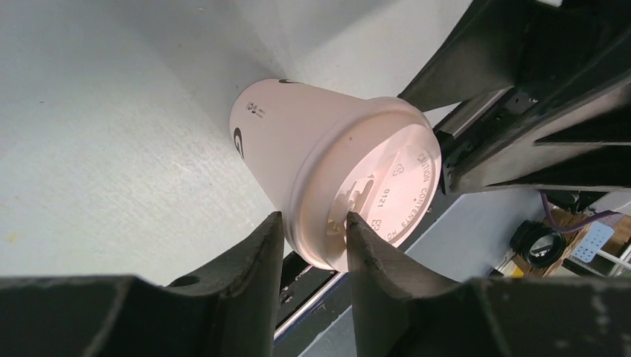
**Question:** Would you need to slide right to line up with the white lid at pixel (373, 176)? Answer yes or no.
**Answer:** yes

